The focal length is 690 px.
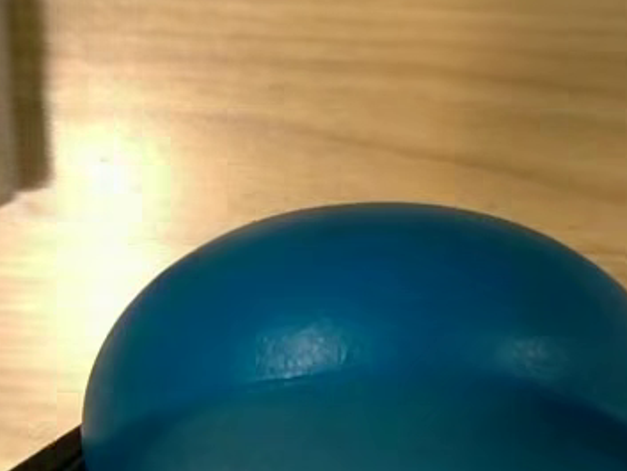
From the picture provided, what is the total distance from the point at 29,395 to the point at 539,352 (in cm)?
21.1

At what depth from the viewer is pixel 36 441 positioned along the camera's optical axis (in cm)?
24.3

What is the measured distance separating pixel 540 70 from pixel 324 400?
0.154 meters

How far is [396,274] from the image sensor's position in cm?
6.7

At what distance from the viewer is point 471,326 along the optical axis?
0.213 feet

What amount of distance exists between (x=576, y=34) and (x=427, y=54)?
0.142 ft

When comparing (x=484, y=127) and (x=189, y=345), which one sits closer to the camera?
(x=189, y=345)

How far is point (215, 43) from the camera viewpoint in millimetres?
200

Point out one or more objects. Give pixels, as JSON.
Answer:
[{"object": "dark blue ring", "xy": [384, 391]}]

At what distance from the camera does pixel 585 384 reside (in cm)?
6.7

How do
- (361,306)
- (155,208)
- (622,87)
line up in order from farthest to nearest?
1. (155,208)
2. (622,87)
3. (361,306)

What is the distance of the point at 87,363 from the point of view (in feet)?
0.763

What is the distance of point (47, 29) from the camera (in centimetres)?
20.4

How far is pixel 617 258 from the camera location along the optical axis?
205 mm

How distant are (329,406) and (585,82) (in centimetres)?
15.8

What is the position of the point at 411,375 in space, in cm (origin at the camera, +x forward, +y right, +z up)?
(6.5, 0.9, -1.3)

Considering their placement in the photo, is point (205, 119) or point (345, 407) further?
point (205, 119)

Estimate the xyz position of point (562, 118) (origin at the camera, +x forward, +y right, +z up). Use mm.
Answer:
(195, 73, 34)
